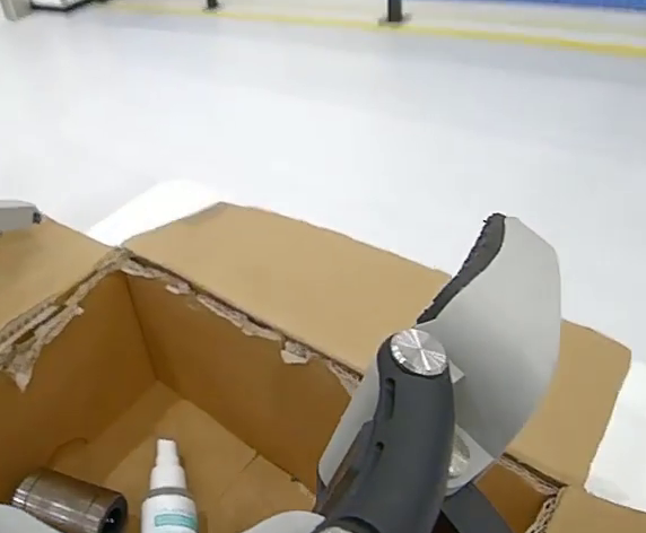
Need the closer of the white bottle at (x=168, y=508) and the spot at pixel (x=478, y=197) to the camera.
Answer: The white bottle at (x=168, y=508).
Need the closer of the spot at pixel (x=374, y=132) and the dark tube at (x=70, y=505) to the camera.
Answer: The dark tube at (x=70, y=505).
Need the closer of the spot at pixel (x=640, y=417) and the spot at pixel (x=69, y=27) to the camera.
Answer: The spot at pixel (x=640, y=417).
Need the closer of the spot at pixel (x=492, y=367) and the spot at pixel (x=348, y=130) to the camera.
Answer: The spot at pixel (x=492, y=367).
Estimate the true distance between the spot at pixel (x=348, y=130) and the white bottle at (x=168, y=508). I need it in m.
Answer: 1.99 meters.
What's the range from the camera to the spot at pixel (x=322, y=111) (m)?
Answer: 2.37 meters.
